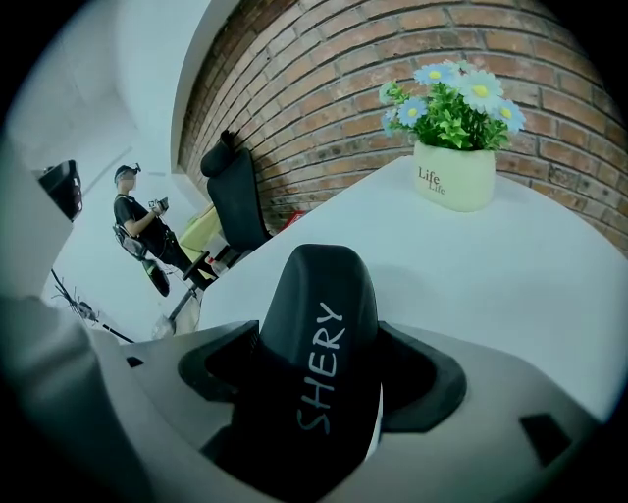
Operator: Answer this for the image: the point at <313, 348> closer to the camera than the point at <223, 163>?
A. No
B. Yes
Robot: B
Operator: Which is further off, the point at <361, 123> or the point at <257, 144>?
A. the point at <257, 144>
B. the point at <361, 123>
Robot: A
Operator: I need the actual distance from the point at <377, 138> to the point at <358, 145>, not the on-screen one.
A. 1.2 inches
B. 11.3 inches
C. 2.6 inches
D. 5.4 inches
Robot: C
